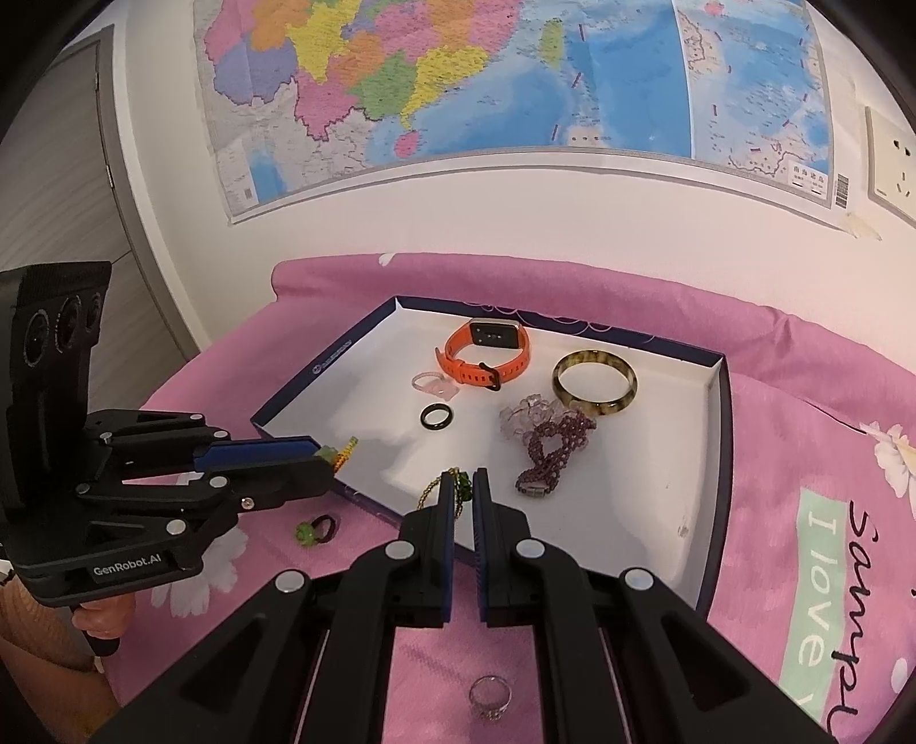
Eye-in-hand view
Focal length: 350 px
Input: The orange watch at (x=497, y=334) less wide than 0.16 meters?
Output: yes
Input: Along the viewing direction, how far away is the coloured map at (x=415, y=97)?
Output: 0.26 meters
